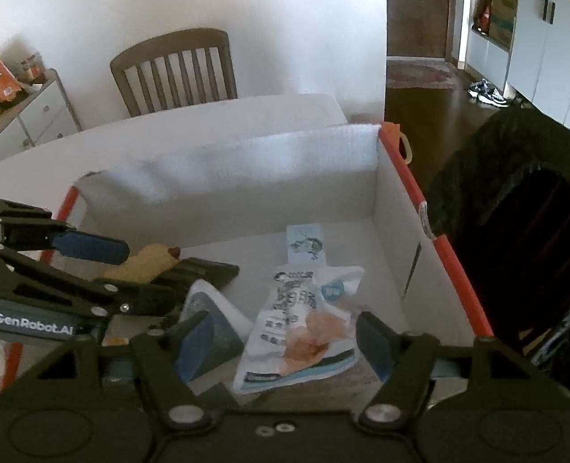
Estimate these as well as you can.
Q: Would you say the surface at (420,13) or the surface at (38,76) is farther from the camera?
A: surface at (420,13)
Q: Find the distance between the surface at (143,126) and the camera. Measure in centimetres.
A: 53.7
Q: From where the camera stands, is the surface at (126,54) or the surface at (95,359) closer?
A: surface at (95,359)
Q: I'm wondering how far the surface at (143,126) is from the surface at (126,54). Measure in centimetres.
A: 69.1
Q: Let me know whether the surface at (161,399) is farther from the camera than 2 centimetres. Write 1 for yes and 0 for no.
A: 1
